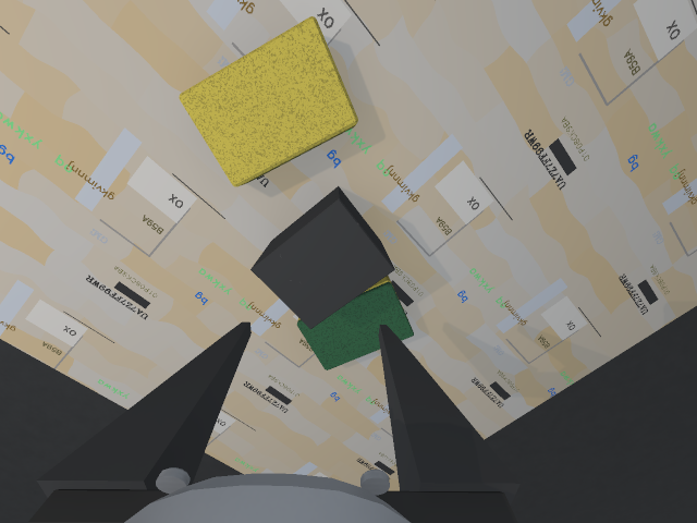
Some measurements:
### Report the depth value at the surface at 462,40.
The z-distance from the camera to the surface at 462,40 is 20.7 centimeters.

### Estimate the camera's range to the surface at 118,398.
From the look of it, the surface at 118,398 is 31.3 centimeters from the camera.

### In three-dimensional space, how far apart are the sponge @ 357,326 and the box @ 323,259?
Taking depth into account, the sponge @ 357,326 and the box @ 323,259 are 9.8 centimeters apart.

### Using depth, how far is the surface at 673,26 from the surface at 234,447?
Measured in 3D, the distance from the surface at 673,26 to the surface at 234,447 is 56.6 centimeters.

### please estimate depth for the box @ 323,259
The camera is separated from the box @ 323,259 by 19.0 centimeters.

### Find the real distance, not the image one, between the surface at 426,245 and the surface at 364,3.
The estimated distance from the surface at 364,3 to the surface at 426,245 is 18.6 centimeters.

### What's the camera's distance to the sponge @ 357,326?
From the viewpoint of this photo, the sponge @ 357,326 is 26.3 centimeters away.

### depth from camera for the surface at 426,245
Seen from the camera, the surface at 426,245 lies at a depth of 26.3 centimeters.

